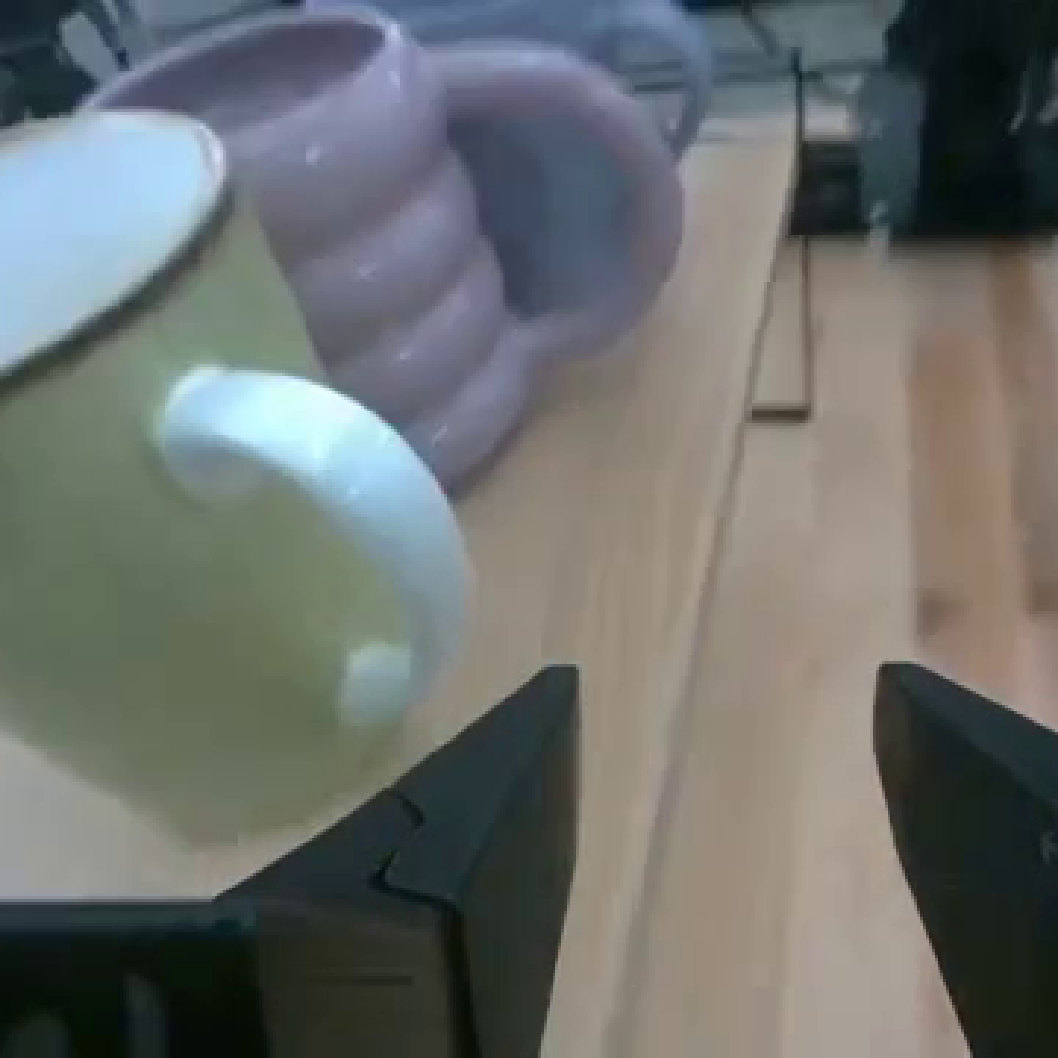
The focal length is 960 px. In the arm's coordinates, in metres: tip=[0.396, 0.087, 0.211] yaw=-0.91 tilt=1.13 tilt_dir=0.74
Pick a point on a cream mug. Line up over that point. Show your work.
Cream mug: pixel (19, 468)
Spot straight below the gripper: below the image
Error right in the image ≈ -0.096 m
Error up in the image ≈ 0.036 m
Image right, in the arm's axes = (cos(yaw), sin(yaw)) = (cos(-0.91), sin(-0.91)) = (0.614, -0.790)
Image up, in the arm's axes = (-sin(yaw), cos(yaw)) = (0.790, 0.614)
Move = error right × image right + error up × image up = -0.096 × (0.614, -0.790) + 0.036 × (0.790, 0.614) = (-0.031, 0.098) m
Target = tip + move = (0.396, 0.087) + (-0.031, 0.098) = (0.365, 0.185) m
Length of the move = √((-0.031)² + 0.098²) = 0.103 m
Already lined up (within 0.02 m)? 0.103 ≥ 0.02, so no
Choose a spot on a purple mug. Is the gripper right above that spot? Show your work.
Purple mug: pixel (386, 218)
Spot straight below the gripper: below the image
Error right in the image ≈ -0.069 m
Error up in the image ≈ 0.137 m
Image right, in the arm's axes = (cos(yaw), sin(yaw)) = (cos(-0.91), sin(-0.91)) = (0.614, -0.790)
Image up, in the arm's axes = (-sin(yaw), cos(yaw)) = (0.790, 0.614)
Move = error right × image right + error up × image up = -0.069 × (0.614, -0.790) + 0.137 × (0.790, 0.614) = (0.066, 0.139) m
Target = tip + move = (0.396, 0.087) + (0.066, 0.139) = (0.462, 0.226) m
Length of the move = √(0.066² + 0.139²) = 0.154 m
Lined up (within 0.02 m)? 0.154 ≥ 0.02, so no
